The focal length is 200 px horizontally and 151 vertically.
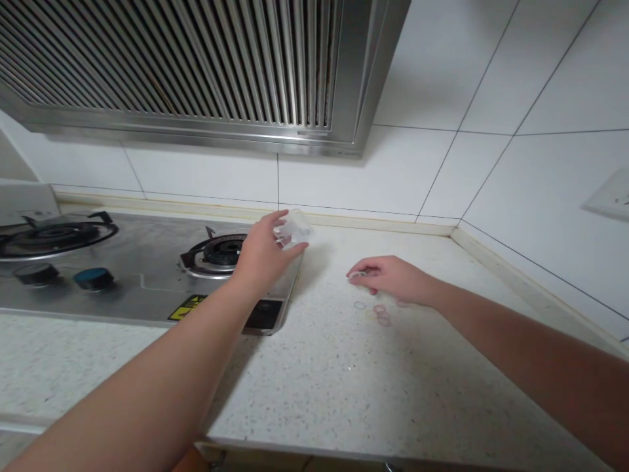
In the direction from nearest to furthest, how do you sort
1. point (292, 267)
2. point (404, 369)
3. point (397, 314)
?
1. point (404, 369)
2. point (397, 314)
3. point (292, 267)

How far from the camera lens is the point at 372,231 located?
63.5 centimetres

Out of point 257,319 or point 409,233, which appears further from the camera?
point 409,233

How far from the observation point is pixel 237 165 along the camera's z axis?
61.0 cm

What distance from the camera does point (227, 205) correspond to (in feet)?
2.261

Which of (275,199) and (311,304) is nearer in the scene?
(311,304)

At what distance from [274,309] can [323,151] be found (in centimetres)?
49.7

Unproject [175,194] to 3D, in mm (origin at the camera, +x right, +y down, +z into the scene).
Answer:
(-462, -182, 697)

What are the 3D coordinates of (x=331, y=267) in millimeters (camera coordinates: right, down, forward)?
(39, 94, 458)

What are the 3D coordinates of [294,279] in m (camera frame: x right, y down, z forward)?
(-0.039, 0.115, 0.417)

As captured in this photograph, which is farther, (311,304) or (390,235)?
(390,235)

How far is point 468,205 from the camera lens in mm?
598

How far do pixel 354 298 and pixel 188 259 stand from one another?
333 millimetres

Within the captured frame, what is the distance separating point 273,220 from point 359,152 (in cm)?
37.6

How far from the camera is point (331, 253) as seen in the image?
512 mm

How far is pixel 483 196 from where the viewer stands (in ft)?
1.863

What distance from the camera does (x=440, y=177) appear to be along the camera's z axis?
559 millimetres

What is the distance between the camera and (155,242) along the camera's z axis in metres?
0.518

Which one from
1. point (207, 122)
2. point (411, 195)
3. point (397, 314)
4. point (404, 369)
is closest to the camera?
point (404, 369)

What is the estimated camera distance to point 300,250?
0.307 m

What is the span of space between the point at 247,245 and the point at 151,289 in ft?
0.757

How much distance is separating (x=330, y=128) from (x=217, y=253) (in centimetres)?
45.2

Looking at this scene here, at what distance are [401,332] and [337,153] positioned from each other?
52.7cm
